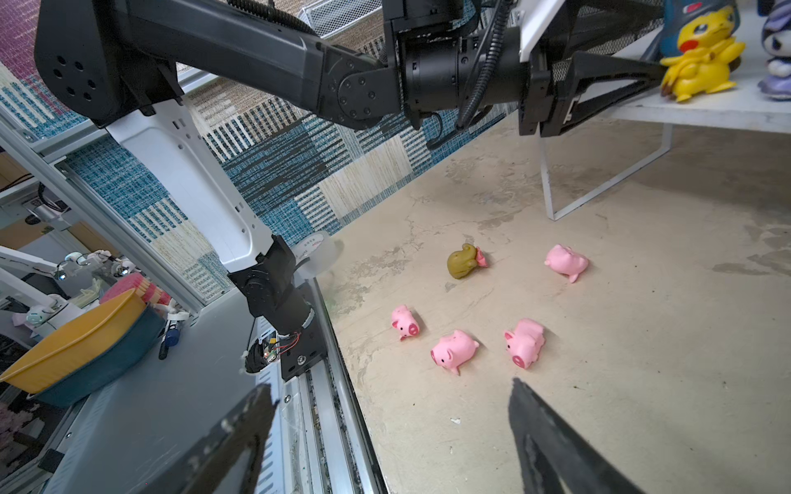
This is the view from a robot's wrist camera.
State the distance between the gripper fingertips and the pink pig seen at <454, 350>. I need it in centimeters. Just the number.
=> 21.8
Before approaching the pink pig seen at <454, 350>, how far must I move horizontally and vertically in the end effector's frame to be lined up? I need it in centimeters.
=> right 6.9, down 13.9
